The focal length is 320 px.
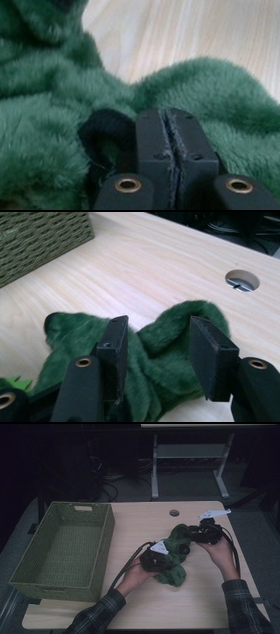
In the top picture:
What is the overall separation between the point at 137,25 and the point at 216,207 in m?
0.151

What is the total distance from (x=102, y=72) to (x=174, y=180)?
0.223ft

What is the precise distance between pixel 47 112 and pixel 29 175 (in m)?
0.025

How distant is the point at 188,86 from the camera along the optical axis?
0.418 feet

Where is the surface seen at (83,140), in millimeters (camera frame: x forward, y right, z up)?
(100, -18, -11)

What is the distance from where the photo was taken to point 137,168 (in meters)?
0.082

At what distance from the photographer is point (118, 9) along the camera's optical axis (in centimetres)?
20.6

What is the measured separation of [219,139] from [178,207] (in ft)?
0.123

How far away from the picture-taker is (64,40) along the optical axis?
0.393ft

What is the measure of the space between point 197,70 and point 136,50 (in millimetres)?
67

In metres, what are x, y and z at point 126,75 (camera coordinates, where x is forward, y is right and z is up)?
(0.177, -0.008, 0.017)

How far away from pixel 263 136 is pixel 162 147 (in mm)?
46

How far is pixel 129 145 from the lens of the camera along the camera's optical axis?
0.331 feet

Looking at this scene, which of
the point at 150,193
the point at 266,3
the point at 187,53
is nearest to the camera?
the point at 150,193

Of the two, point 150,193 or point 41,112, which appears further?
point 41,112

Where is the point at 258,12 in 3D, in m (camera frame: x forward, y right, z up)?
(0.225, 0.083, 0.065)

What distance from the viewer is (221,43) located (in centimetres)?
20.2

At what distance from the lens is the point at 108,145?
10.5 cm

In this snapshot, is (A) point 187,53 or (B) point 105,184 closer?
(B) point 105,184

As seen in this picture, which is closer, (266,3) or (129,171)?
(129,171)

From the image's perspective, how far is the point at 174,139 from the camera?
0.297 feet

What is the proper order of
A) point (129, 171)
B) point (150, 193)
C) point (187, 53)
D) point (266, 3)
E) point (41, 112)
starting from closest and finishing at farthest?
1. point (150, 193)
2. point (129, 171)
3. point (41, 112)
4. point (187, 53)
5. point (266, 3)

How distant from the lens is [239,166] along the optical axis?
0.100 m
